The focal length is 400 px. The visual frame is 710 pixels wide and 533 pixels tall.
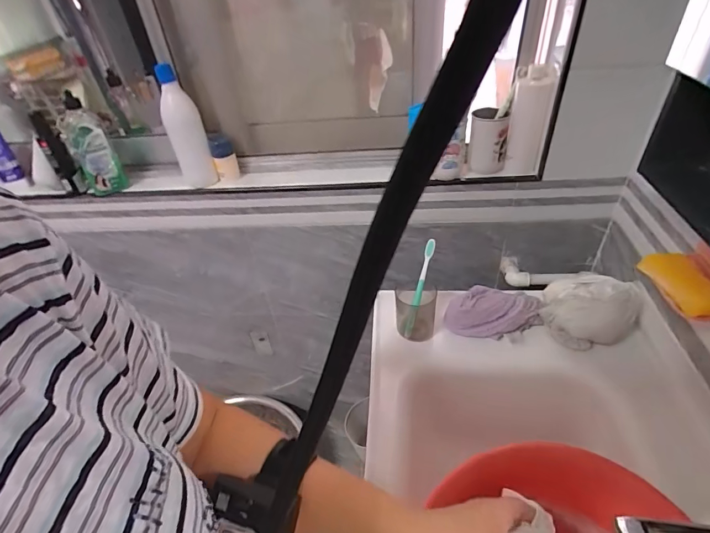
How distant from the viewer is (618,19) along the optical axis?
64.4 centimetres

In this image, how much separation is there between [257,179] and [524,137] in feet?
2.057

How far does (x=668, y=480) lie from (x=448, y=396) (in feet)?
1.173

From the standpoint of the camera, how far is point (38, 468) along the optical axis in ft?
0.584

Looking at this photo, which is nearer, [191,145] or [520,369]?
[520,369]

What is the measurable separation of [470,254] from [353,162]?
37.3 cm

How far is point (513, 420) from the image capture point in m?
0.720

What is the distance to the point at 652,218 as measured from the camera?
2.791 ft

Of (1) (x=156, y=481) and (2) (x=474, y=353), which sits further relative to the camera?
(2) (x=474, y=353)

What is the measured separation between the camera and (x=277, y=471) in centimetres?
33.0

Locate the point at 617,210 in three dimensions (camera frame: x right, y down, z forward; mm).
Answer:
(586, -124, 883)

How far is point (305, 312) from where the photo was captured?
3.897 ft

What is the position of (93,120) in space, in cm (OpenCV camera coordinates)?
(-56.8, -31.8, 86.2)

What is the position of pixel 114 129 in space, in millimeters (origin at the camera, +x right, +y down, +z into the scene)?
(-617, -351, 1015)

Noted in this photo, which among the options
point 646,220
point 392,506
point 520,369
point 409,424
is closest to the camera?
point 392,506

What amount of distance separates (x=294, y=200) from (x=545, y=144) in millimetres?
571

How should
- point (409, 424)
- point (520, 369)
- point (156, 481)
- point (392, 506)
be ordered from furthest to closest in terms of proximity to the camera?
point (409, 424) → point (520, 369) → point (392, 506) → point (156, 481)

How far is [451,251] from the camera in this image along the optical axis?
3.261 ft

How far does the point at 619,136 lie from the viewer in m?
0.799

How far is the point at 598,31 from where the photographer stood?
0.664 meters

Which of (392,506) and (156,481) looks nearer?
(156,481)

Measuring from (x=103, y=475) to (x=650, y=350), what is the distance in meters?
0.784

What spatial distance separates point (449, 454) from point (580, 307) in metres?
0.364
